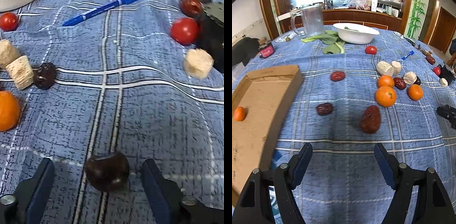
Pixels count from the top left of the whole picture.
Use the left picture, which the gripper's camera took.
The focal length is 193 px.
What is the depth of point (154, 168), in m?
0.101
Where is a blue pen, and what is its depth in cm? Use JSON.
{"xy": [103, 9], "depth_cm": 23.9}
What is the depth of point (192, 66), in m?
0.154
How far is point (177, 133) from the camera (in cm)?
12.7
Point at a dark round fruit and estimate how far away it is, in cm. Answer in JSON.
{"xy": [107, 170], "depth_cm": 11.0}
